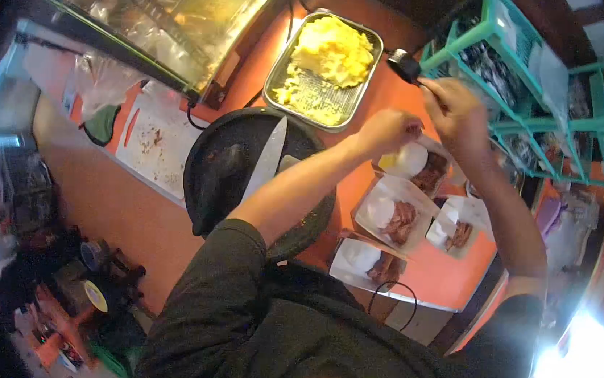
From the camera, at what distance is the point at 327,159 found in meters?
0.329

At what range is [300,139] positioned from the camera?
47.5 cm

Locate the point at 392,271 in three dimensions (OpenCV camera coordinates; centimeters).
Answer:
(22.9, 21.3, 50.7)

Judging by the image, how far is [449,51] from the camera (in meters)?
0.314

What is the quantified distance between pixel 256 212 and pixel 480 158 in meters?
0.313

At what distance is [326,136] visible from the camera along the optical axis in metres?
0.477

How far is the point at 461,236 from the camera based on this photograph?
0.522 metres

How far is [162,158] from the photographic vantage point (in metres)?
0.507

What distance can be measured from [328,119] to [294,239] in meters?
0.287

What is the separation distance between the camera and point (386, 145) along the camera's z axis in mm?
351

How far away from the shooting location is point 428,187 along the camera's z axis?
50.6 centimetres

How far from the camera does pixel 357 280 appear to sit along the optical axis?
0.540 metres

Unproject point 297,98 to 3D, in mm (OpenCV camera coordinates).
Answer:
(-12, -217, 507)

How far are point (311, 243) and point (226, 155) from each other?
267 millimetres

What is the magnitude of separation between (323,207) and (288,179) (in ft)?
0.645

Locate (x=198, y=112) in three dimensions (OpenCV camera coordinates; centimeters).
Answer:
(-24.6, -17.8, 46.2)
